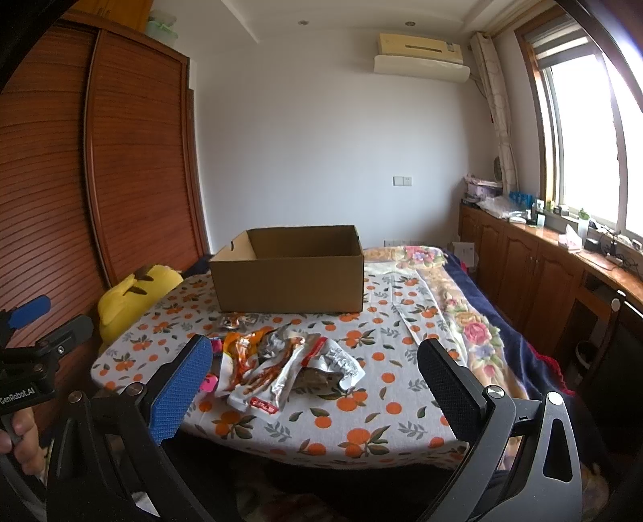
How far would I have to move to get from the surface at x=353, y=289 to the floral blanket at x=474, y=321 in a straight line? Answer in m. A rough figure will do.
About 0.6 meters.
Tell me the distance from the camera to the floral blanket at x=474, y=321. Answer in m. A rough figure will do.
About 0.8 meters.
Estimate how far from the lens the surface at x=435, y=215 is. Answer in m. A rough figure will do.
About 2.1 meters.
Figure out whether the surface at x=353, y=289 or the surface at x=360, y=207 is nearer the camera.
The surface at x=353, y=289.
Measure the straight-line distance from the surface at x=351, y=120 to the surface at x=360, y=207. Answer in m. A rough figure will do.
About 0.8 meters.
